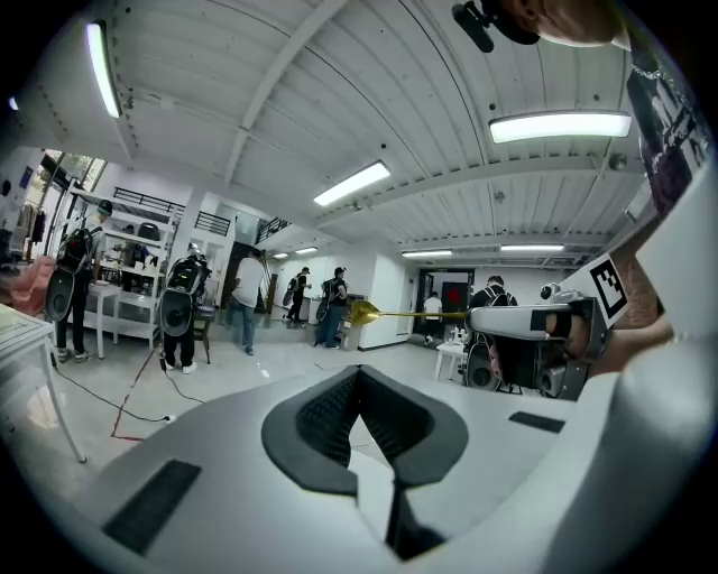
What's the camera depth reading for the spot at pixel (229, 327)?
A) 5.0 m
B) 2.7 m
B

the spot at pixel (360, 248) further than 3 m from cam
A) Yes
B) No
A

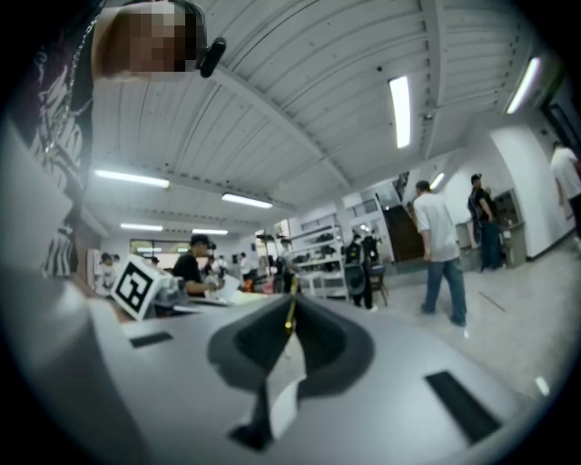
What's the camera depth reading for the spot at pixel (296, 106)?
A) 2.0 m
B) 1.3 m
B

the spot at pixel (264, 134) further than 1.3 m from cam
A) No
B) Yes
B

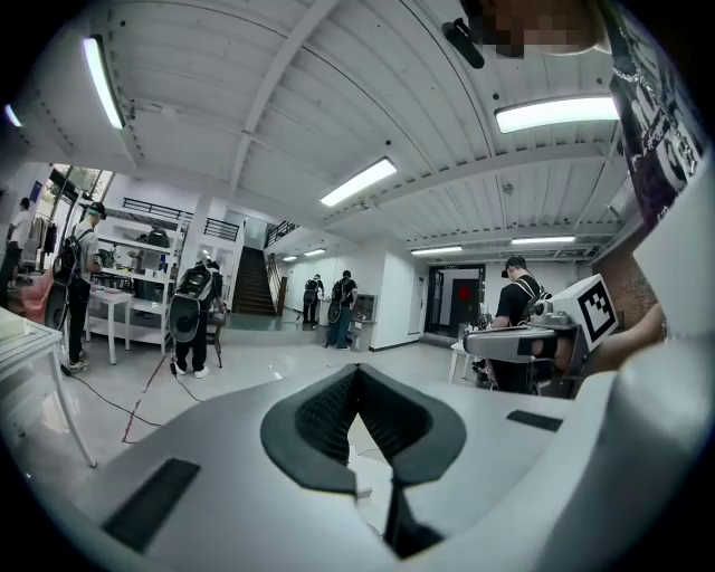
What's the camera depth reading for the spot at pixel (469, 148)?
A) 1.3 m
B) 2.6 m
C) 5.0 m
A

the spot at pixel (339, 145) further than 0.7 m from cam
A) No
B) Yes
B

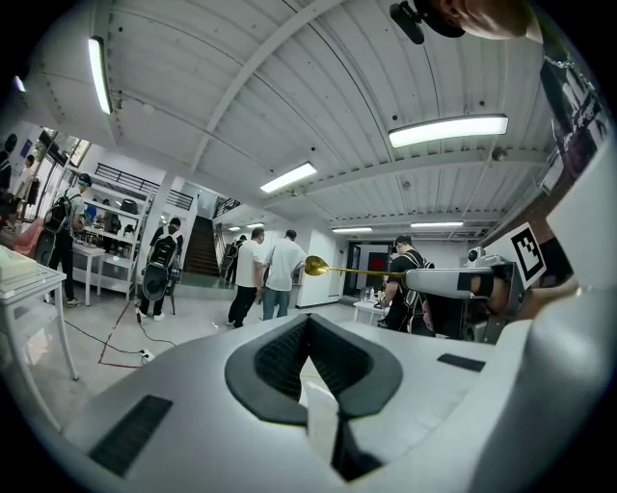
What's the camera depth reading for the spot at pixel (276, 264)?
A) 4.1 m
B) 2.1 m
B

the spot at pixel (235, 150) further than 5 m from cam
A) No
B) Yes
A

